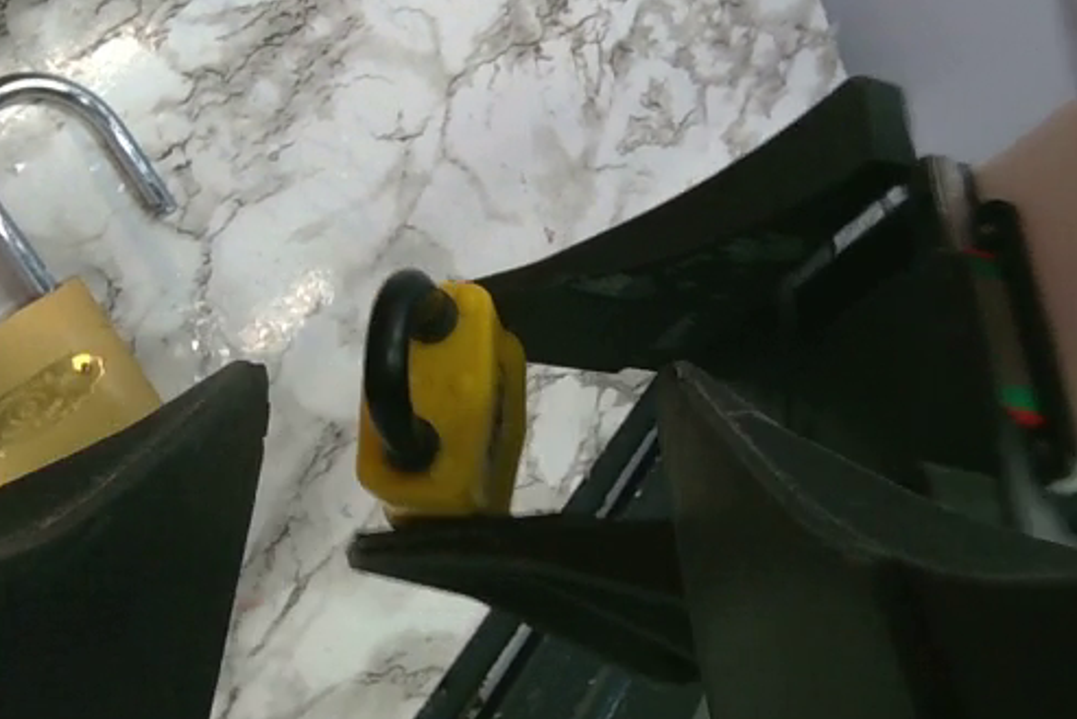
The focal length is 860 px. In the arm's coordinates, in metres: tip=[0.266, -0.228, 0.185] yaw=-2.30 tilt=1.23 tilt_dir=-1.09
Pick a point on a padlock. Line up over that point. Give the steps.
Padlock: pixel (46, 383)
Going straight down, the gripper lands at: (435, 382)
Error right in the picture ≈ -0.021 m
Error up in the picture ≈ 0.007 m
Picture right, in the arm's axes = (cos(yaw), sin(yaw)) = (cos(-2.30), sin(-2.30)) = (-0.666, -0.746)
Picture up, in the arm's axes = (-sin(yaw), cos(yaw)) = (0.746, -0.666)
Move = error right × picture right + error up × picture up = -0.021 × (-0.666, -0.746) + 0.007 × (0.746, -0.666) = (0.019, 0.011) m
Target = tip + move = (0.266, -0.228) + (0.019, 0.011) = (0.285, -0.217) m
Length of the move = √(0.019² + 0.011²) = 0.022 m
Already lined up (within 0.02 m)? 0.022 ≥ 0.02, so no
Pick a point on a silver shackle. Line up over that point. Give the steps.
Silver shackle: pixel (18, 88)
Going straight down, the gripper lands at: (435, 382)
Error right in the picture ≈ -0.036 m
Error up in the picture ≈ 0.094 m
Picture right, in the arm's axes = (cos(yaw), sin(yaw)) = (cos(-2.30), sin(-2.30)) = (-0.666, -0.746)
Picture up, in the arm's axes = (-sin(yaw), cos(yaw)) = (0.746, -0.666)
Move = error right × picture right + error up × picture up = -0.036 × (-0.666, -0.746) + 0.094 × (0.746, -0.666) = (0.094, -0.036) m
Target = tip + move = (0.266, -0.228) + (0.094, -0.036) = (0.360, -0.264) m
Length of the move = √(0.094² + (-0.036)²) = 0.101 m
Already lined up (within 0.02 m)? 0.101 ≥ 0.02, so no
